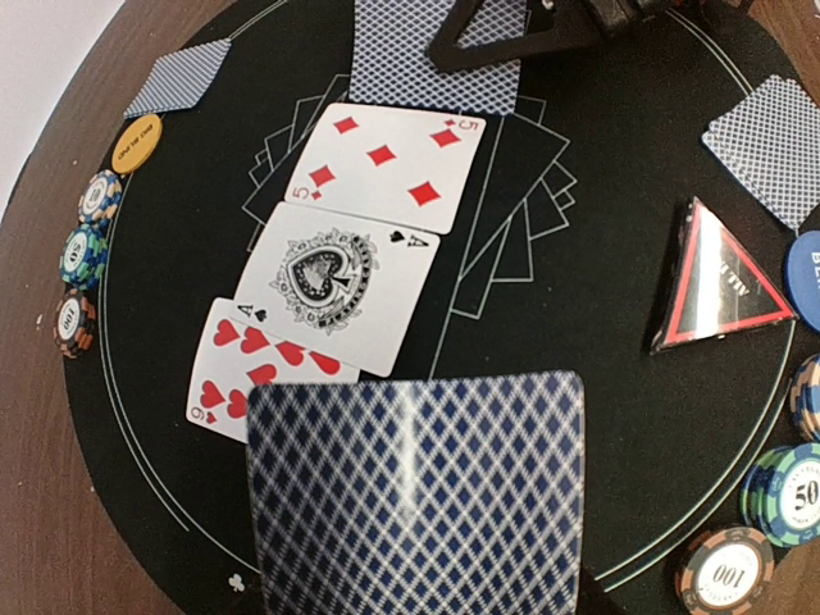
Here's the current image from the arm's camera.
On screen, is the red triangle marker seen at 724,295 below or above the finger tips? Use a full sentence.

The red triangle marker seen at 724,295 appears above the finger tips in the shot.

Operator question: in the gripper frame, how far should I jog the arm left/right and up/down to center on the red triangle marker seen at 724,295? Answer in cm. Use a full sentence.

The alignment correction needed for the red triangle marker seen at 724,295 in the gripper's own frame is 11.3cm to the right and 3.9cm up.

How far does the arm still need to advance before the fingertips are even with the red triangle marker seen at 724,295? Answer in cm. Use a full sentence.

Moving straight along its axis, the tool tip reaches the level of the red triangle marker seen at 724,295 after 6.6cm.

